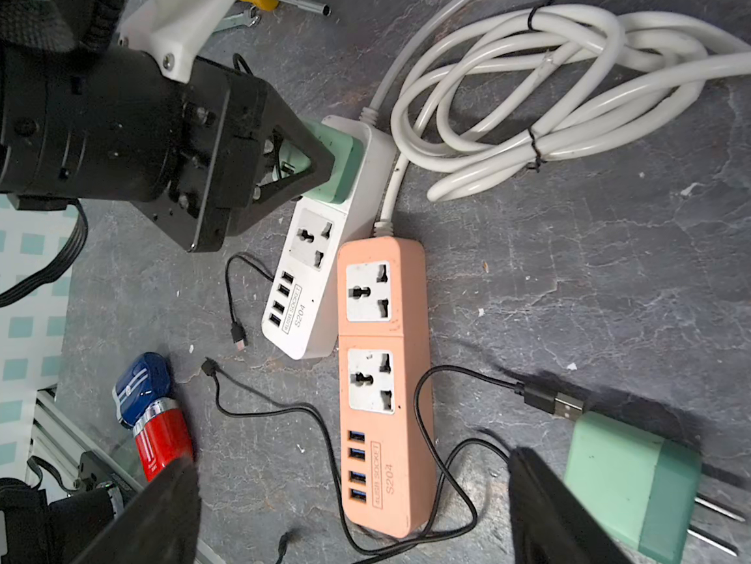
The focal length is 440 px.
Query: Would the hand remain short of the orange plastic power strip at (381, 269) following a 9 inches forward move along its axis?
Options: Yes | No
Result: No
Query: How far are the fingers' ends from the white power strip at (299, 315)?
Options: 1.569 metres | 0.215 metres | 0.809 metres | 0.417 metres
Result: 0.215 metres
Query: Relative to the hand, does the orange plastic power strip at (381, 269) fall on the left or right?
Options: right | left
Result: right
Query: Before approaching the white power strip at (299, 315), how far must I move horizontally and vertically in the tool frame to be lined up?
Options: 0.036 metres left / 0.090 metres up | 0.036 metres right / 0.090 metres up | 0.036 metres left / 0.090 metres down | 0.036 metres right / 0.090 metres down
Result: 0.036 metres left / 0.090 metres down
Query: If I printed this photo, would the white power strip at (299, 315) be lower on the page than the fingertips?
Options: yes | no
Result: no
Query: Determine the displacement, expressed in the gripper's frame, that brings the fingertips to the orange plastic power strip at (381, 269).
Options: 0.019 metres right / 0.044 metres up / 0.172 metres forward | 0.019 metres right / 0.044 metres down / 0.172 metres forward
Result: 0.019 metres right / 0.044 metres down / 0.172 metres forward
